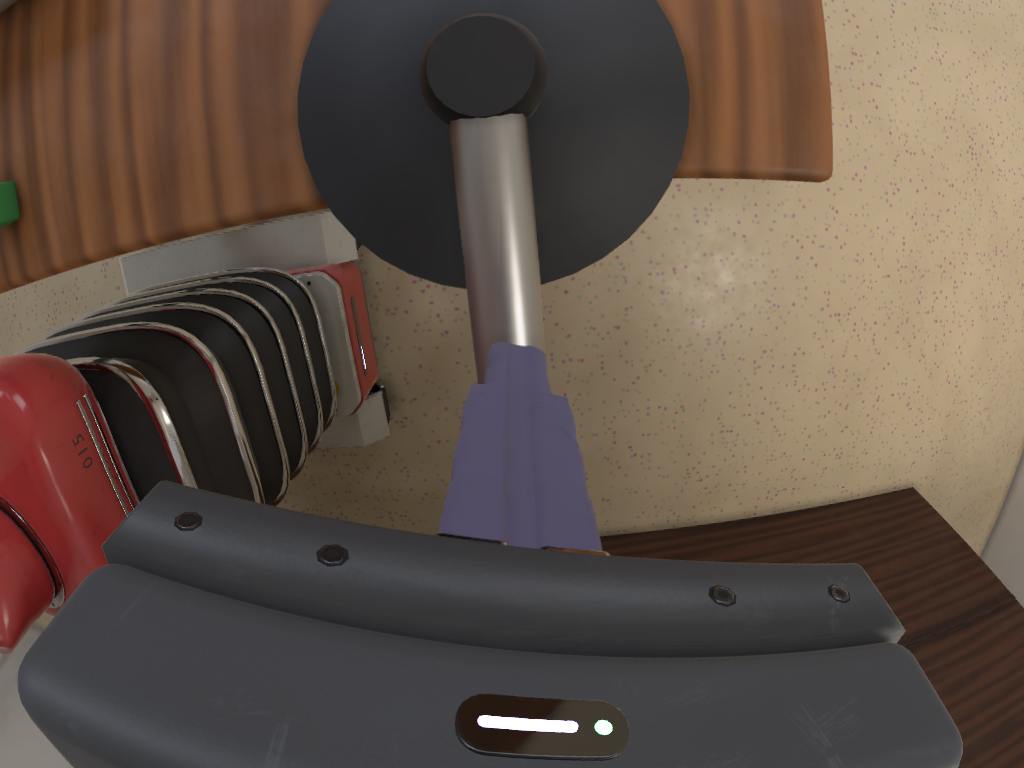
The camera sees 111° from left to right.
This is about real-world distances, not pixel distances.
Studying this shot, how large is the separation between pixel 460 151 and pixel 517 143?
2.4 cm

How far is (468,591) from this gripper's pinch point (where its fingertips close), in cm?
14.4

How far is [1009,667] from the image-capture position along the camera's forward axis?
27.00 inches

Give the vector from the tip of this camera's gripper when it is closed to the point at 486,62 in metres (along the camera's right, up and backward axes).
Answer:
(-0.011, 0.124, 0.024)

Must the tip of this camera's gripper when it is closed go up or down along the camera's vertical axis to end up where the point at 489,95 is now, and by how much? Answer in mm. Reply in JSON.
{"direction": "up", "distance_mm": 111}

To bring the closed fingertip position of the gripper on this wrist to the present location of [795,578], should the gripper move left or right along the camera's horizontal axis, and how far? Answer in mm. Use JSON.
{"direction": "right", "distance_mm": 48}

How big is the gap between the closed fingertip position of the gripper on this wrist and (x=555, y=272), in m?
0.124

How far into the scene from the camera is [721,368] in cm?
120.4

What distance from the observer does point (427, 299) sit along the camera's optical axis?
44.98 inches

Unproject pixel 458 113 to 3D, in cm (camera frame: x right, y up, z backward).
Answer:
(-2.2, 10.9, -19.3)

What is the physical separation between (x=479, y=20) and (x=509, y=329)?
134 millimetres

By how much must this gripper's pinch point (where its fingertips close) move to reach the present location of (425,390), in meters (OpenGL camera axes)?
(-0.204, -0.020, -1.021)

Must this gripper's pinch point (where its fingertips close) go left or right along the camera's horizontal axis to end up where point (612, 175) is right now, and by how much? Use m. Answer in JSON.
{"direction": "right", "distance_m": 0.056}

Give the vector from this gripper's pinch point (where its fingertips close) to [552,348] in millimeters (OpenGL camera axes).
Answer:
(91, 76, -979)

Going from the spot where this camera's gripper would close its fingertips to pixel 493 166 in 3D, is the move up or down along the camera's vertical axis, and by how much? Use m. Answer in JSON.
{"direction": "up", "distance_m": 0.084}

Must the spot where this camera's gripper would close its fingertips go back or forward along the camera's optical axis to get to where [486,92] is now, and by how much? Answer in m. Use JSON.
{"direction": "back", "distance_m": 0.019}

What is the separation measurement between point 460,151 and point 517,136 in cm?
2.5

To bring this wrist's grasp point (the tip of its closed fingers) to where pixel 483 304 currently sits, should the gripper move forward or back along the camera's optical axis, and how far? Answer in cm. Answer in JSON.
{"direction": "forward", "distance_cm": 2.0}

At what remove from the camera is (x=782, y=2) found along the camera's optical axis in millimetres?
245

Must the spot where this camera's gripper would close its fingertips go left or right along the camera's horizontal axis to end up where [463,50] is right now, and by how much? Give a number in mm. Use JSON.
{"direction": "left", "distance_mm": 20}
